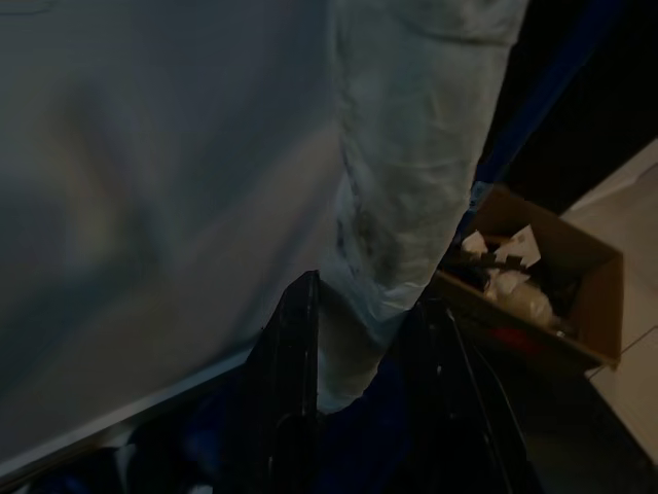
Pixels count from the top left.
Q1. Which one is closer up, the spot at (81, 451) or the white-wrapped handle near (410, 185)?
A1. white-wrapped handle near (410, 185)

